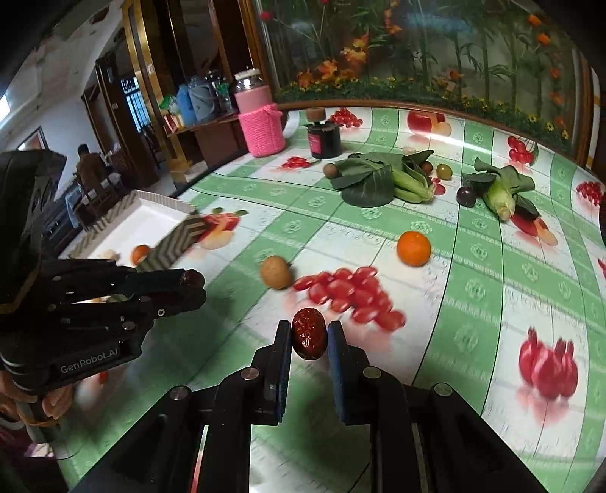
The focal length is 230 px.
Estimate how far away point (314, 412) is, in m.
0.126
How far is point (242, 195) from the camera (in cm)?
32.6
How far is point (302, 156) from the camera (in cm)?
39.6
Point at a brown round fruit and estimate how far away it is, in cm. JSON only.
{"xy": [310, 338], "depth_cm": 11.2}
